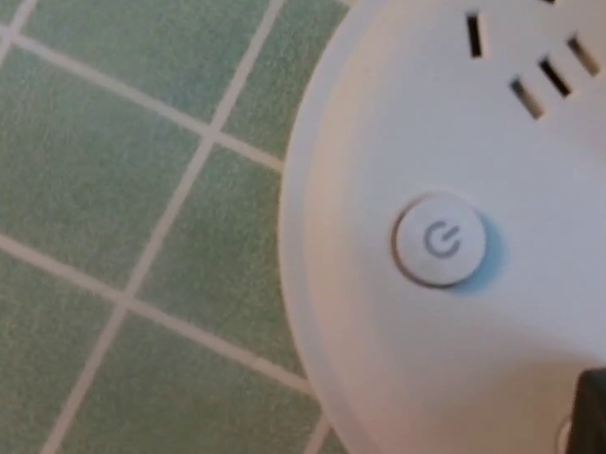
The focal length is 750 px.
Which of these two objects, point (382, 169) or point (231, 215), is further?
point (231, 215)

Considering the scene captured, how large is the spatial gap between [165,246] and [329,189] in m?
0.044

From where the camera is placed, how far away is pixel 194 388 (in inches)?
5.79

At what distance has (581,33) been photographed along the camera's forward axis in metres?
0.121

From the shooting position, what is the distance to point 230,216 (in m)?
0.150

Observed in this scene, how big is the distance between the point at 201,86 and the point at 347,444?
7.7 centimetres

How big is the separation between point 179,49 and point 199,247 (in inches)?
1.60

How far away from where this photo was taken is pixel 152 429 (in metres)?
0.146

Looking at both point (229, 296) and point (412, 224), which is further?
point (229, 296)

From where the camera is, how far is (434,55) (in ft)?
0.397

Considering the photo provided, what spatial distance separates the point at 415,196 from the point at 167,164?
0.186 ft

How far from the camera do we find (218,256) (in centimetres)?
14.9

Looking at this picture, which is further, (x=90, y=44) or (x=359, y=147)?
(x=90, y=44)

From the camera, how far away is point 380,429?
0.118 meters

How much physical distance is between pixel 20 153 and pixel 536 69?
0.100 m

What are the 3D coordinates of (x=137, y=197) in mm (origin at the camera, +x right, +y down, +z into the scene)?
(-33, -6, 151)

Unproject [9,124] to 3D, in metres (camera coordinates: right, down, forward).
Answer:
(-0.058, -0.020, 0.154)

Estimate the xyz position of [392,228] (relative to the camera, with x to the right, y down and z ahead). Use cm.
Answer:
(1.4, 0.0, 11.7)

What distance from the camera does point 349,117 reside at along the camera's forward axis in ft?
0.398

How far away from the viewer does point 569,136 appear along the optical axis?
0.391ft
